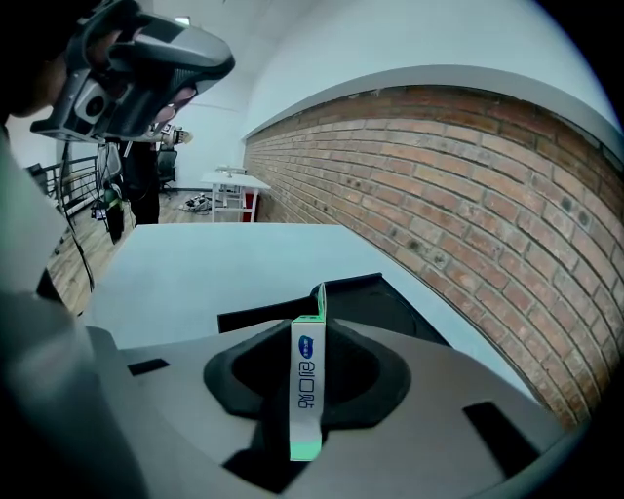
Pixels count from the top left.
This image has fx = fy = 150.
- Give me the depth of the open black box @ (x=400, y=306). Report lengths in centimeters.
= 19.0
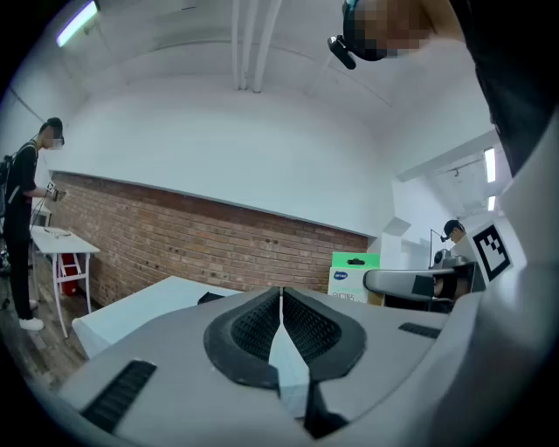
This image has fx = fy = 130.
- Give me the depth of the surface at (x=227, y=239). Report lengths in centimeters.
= 100.2
